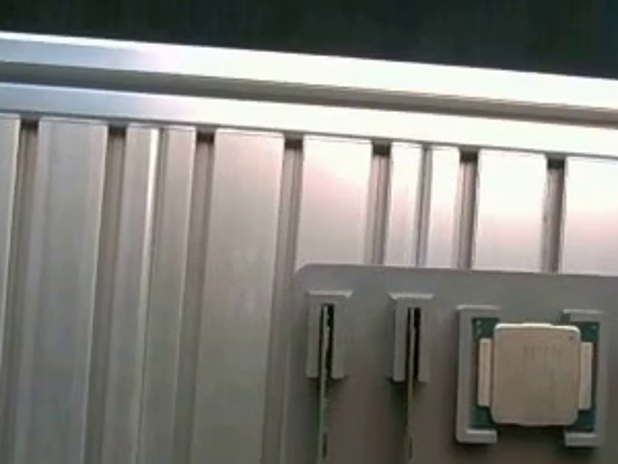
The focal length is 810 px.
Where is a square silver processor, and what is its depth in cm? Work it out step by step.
Position in the image: (536, 355)
Edges: (531, 324), (531, 425)
Span in the image = 425 - 324 = 101 px
Real span ≈ 4.3 cm
Distance from the camera = focal length * real span / span in the image = 810 * 4.3 / 101 = 34.5 cm
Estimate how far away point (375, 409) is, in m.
0.36
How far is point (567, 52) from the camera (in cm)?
123.1
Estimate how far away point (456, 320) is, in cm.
35.8
